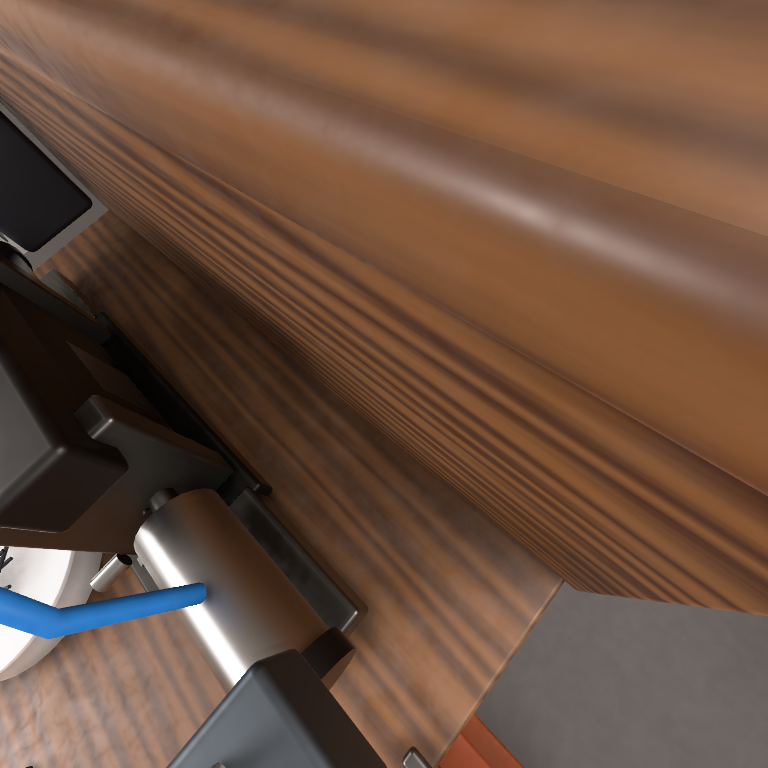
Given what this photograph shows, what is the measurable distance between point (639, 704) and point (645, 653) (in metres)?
0.138

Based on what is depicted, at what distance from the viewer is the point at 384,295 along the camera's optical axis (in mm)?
265

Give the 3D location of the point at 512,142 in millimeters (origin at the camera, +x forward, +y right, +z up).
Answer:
(91, 29, 55)

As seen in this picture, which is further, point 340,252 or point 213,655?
point 213,655

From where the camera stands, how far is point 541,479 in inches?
13.26

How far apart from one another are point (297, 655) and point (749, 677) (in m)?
1.483

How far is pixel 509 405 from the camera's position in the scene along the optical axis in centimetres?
26.1

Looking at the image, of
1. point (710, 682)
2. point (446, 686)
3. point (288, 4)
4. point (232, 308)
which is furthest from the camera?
point (710, 682)

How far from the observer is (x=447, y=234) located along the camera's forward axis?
0.373 feet

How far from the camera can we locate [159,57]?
166 millimetres

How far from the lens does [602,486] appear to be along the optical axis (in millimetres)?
257

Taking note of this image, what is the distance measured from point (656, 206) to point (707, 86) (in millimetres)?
32

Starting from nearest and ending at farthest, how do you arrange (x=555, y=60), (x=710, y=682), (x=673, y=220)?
(x=673, y=220)
(x=555, y=60)
(x=710, y=682)

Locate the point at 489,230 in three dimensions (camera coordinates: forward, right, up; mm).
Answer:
(101, 27, 39)

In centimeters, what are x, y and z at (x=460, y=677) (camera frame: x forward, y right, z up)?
(68.2, 13.0, -50.0)

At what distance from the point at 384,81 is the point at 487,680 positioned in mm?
827

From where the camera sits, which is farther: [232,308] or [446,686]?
[232,308]

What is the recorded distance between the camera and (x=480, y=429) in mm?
348

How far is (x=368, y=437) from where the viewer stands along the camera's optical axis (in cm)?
90.5

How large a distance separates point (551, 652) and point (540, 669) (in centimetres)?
6.2

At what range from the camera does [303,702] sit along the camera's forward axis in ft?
1.244

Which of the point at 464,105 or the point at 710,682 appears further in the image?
the point at 710,682

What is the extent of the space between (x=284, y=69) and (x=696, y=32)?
0.111 m
